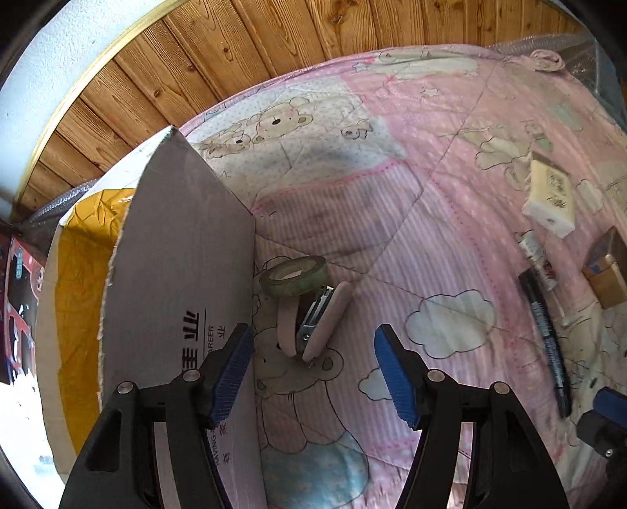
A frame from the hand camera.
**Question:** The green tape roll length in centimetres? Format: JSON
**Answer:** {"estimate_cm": 4.7}

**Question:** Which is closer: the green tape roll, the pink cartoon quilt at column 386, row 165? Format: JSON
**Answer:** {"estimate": "green tape roll"}

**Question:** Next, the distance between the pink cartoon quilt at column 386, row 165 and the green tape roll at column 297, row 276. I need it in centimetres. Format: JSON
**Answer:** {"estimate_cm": 13.1}

